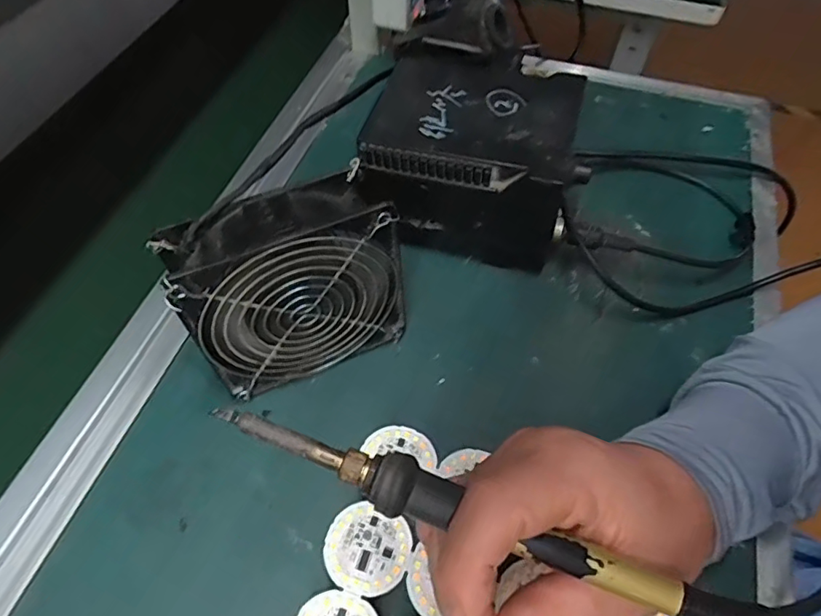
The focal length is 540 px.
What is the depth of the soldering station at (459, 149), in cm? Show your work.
Edges: (360, 171), (588, 171)
True span ≈ 16.7 cm
Span in the image = 588 − 360 = 228 px
Distance = focal length × true span / span in the image = 540 × 16.7 / 228 = 39.6 cm
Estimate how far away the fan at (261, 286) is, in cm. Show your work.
Edges: (167, 304), (397, 218)
True span ≈ 14.4 cm
Span in the image = √((397 − 167)² + (304 − 218)²) = 246 px
Distance = focal length × true span / span in the image = 540 × 14.4 / 246 = 31.6 cm
